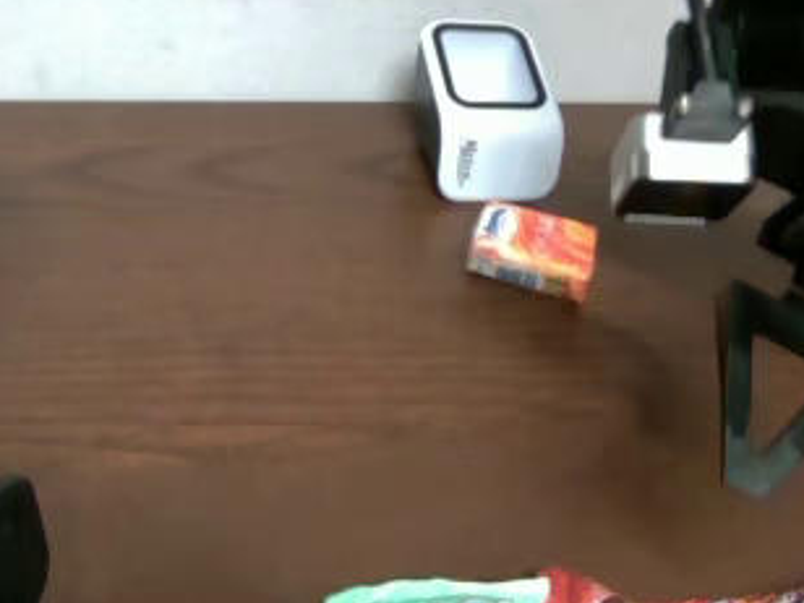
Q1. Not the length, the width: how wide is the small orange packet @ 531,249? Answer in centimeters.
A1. approx. 7 centimeters

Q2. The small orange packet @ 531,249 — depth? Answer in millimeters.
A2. approx. 516 millimeters

